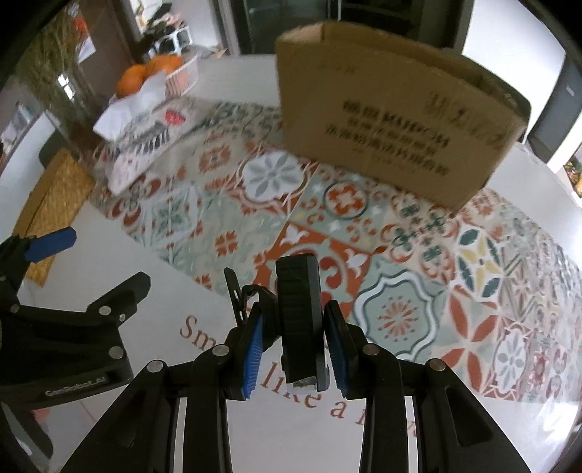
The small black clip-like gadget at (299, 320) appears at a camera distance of 9 centimeters.
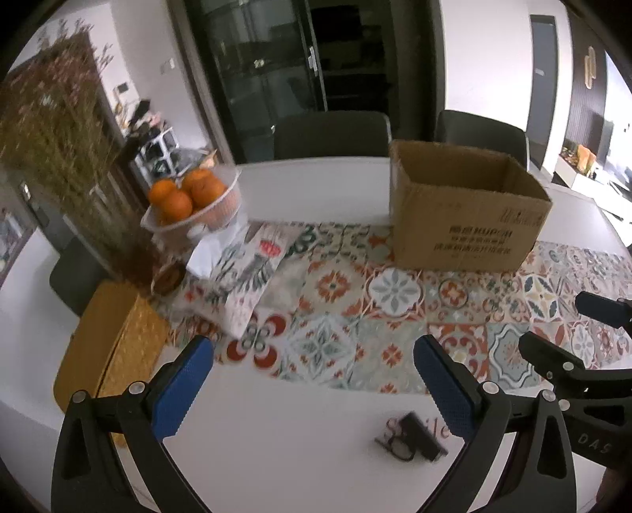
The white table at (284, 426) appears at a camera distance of 24 centimeters.
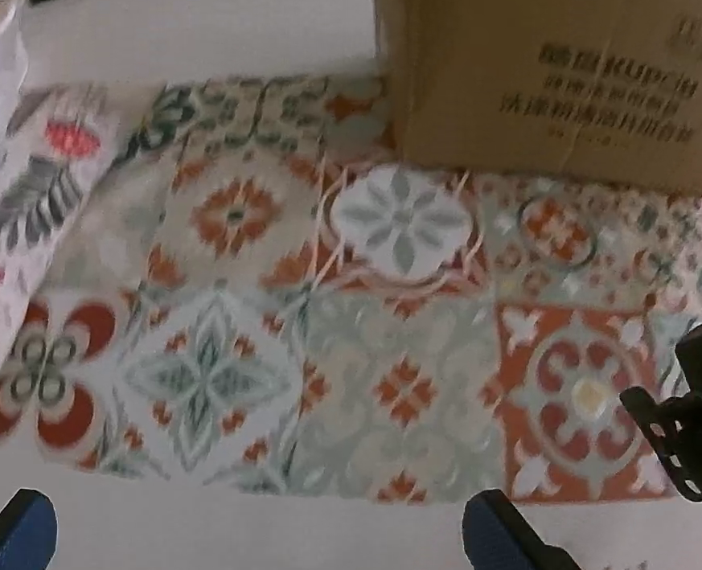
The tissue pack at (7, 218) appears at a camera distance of 22 centimeters.
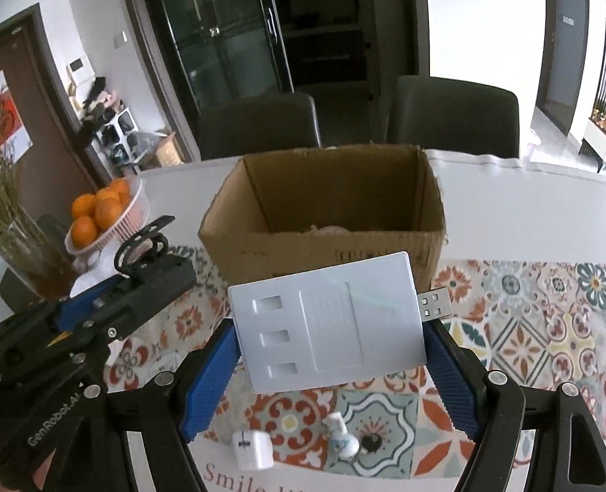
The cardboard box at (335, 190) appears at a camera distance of 37 centimeters.
